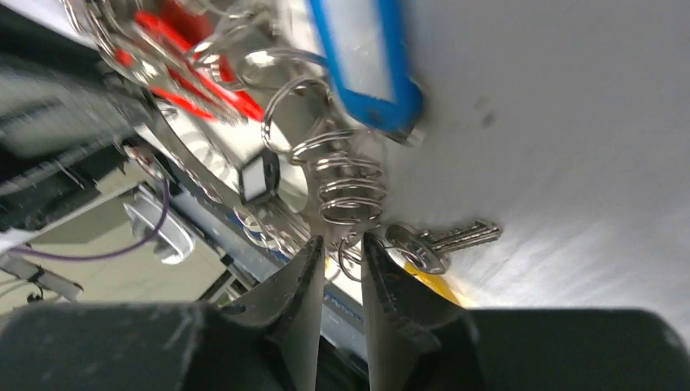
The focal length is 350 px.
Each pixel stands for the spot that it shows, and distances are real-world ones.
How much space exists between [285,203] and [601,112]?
5.27 inches

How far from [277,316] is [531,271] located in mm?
69

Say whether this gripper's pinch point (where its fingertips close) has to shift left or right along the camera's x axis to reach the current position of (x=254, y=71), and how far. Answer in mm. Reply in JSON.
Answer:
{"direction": "left", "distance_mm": 27}

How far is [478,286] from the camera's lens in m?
0.121

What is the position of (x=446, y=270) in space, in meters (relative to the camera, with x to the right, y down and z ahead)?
(0.036, 0.026, 0.126)

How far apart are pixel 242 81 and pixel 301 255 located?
0.060 m

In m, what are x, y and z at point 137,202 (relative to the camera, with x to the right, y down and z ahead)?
(-0.449, 0.008, 0.755)

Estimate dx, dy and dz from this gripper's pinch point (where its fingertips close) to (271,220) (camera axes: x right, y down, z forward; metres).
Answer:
(-0.034, -0.007, 0.019)

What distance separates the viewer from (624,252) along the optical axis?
0.068 m

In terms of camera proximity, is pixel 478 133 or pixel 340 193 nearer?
pixel 478 133

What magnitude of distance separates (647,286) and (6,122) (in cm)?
22.9

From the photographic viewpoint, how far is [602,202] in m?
0.064

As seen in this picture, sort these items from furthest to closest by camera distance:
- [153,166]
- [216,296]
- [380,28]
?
1. [216,296]
2. [153,166]
3. [380,28]

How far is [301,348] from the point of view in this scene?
7.3 centimetres

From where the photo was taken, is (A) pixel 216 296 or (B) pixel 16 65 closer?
(B) pixel 16 65

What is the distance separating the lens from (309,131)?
11.5 centimetres

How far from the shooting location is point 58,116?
6.00 inches

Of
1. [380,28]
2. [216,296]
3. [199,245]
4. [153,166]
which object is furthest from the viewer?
[216,296]

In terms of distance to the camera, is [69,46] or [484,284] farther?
[69,46]

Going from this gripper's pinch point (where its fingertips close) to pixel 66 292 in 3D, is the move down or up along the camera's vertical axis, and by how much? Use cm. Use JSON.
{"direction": "down", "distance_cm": 19.7}

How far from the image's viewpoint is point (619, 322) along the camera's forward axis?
0.032 m

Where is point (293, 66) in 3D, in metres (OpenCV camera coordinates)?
(-0.014, -0.036, 0.096)

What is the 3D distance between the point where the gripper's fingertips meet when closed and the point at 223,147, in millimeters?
89

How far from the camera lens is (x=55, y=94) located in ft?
0.479

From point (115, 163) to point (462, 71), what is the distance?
47.9 centimetres

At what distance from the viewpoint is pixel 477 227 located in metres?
0.094
